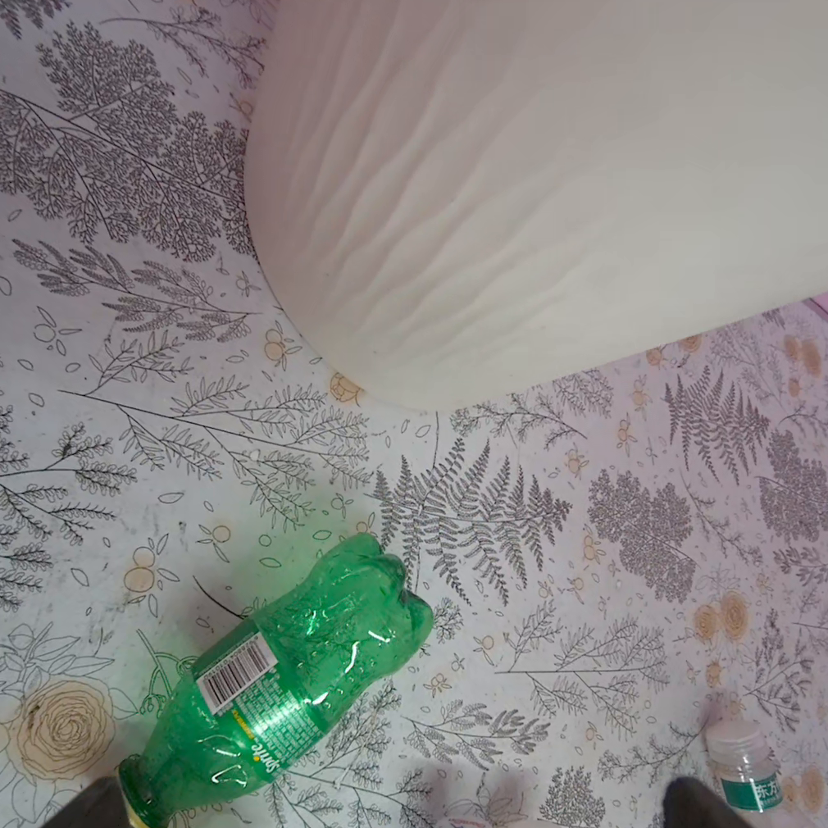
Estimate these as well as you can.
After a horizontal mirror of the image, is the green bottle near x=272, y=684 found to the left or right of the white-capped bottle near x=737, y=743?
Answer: Right.
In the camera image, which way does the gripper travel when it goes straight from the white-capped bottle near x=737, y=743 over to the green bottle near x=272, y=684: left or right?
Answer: Left.
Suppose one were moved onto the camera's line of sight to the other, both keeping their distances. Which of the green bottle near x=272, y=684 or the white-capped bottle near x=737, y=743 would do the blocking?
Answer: The green bottle.
